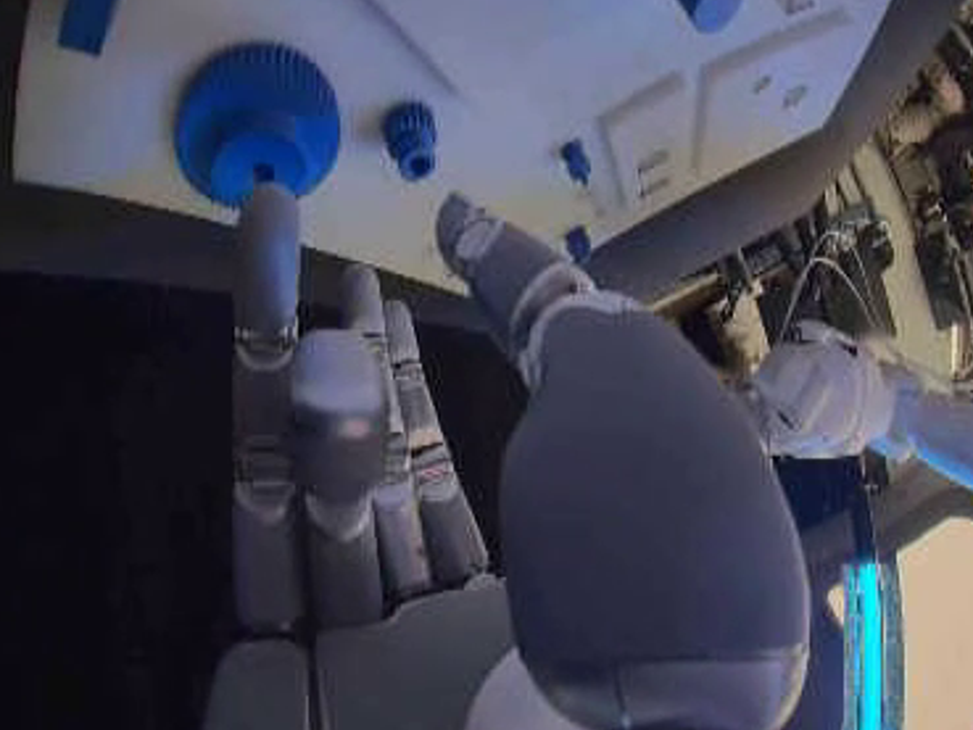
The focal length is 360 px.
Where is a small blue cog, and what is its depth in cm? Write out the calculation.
Location: (412, 138)
Endpoints: (408, 104), (408, 177)
Apparent size = 177 - 104 = 73 px
Physical size ≈ 2.6 cm
Distance from the camera = focal length * physical size / apparent size = 360 * 2.6 / 73 = 12.8 cm
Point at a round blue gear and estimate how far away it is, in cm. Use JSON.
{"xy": [262, 122], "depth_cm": 9.0}
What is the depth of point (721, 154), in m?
0.232
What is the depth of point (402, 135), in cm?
13.0
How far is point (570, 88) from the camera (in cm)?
14.8
